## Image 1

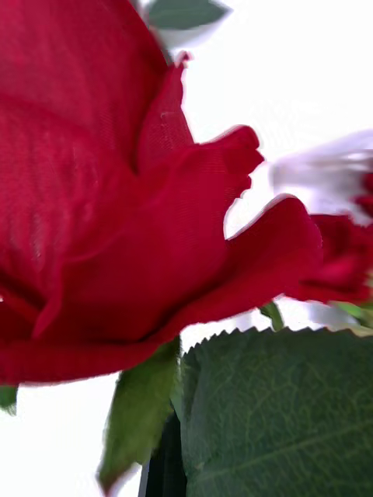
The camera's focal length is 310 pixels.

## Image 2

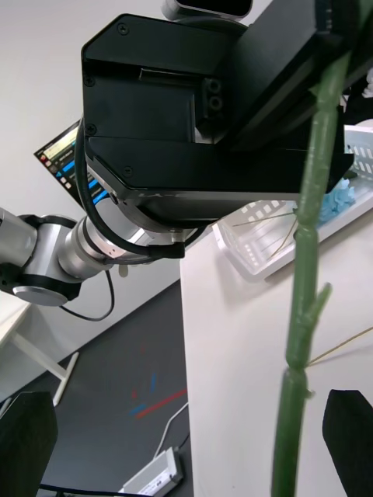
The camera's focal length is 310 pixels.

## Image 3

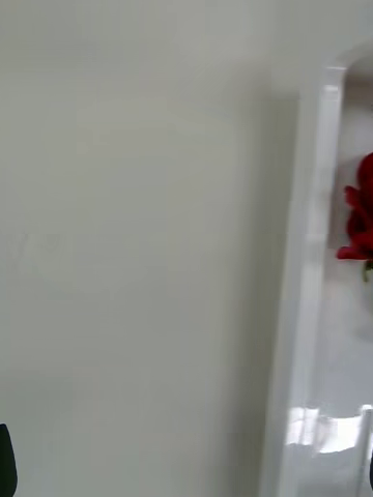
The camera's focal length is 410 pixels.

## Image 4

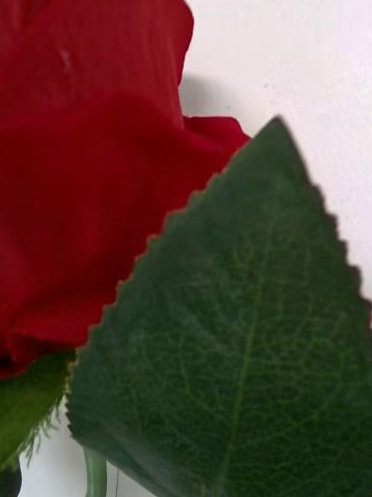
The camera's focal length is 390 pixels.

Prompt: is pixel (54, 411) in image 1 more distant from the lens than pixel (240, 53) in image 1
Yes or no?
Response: yes

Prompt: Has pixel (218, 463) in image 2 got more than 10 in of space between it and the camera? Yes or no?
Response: yes

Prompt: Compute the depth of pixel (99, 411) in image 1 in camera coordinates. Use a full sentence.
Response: By my estimate, pixel (99, 411) in image 1 is 13.1 in from the camera.

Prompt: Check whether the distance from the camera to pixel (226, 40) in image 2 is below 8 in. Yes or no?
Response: yes

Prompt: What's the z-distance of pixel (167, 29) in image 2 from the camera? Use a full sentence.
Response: Measured from the camera, pixel (167, 29) in image 2 is 4.8 in away.

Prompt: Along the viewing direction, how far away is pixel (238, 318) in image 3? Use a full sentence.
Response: In camera coordinates, pixel (238, 318) in image 3 has a depth of 10.4 in.

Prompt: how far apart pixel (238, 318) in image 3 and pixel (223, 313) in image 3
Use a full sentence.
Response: The distance from pixel (238, 318) in image 3 to pixel (223, 313) in image 3 is 0.4 in.

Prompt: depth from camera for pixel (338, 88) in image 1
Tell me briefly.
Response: Pixel (338, 88) in image 1 is at a depth of 10.3 in.

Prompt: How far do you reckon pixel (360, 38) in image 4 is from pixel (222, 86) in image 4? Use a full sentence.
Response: Taking depth into account, pixel (360, 38) in image 4 and pixel (222, 86) in image 4 are 1.4 in apart.

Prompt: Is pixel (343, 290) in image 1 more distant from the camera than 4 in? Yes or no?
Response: yes

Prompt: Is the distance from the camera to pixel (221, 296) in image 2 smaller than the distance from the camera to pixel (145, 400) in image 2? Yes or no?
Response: yes

